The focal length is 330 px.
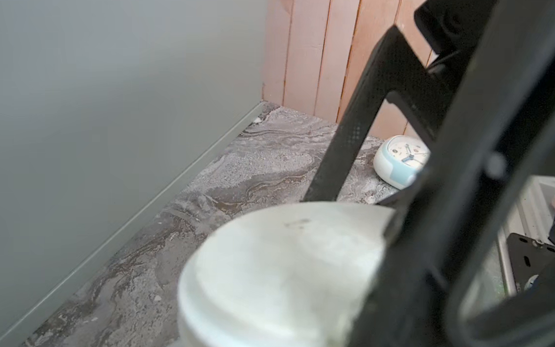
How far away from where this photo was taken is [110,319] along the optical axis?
30.5 cm

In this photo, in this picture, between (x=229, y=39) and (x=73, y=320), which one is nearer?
(x=73, y=320)

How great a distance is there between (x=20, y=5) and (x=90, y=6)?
44mm

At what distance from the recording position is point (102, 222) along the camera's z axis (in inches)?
12.81

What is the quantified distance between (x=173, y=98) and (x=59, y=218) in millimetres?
141

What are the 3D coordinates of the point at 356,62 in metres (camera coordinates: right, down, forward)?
(0.148, -0.193, 0.593)

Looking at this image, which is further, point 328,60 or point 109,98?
point 328,60

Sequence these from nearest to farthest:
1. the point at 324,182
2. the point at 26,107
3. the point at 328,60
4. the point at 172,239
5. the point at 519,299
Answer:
the point at 519,299, the point at 324,182, the point at 26,107, the point at 172,239, the point at 328,60

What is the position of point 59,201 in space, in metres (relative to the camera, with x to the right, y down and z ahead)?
(-0.158, 0.019, 0.279)

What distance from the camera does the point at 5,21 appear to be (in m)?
0.21

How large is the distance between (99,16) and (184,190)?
0.688 ft

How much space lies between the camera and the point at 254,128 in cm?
54.1

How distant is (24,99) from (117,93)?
0.227ft

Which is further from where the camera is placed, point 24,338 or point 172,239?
point 172,239

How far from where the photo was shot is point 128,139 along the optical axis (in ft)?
1.05

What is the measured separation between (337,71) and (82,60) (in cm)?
45.3

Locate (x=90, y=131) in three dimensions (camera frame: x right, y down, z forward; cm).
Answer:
(-14.0, -3.1, 28.2)

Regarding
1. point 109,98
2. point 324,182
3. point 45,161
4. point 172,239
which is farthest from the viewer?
point 172,239

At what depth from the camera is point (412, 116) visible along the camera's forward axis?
11.6 cm

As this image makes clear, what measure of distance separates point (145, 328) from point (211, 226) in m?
0.11

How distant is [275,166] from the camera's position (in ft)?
1.55

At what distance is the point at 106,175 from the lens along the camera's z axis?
12.26 inches

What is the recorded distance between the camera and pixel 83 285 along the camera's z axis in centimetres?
32.7
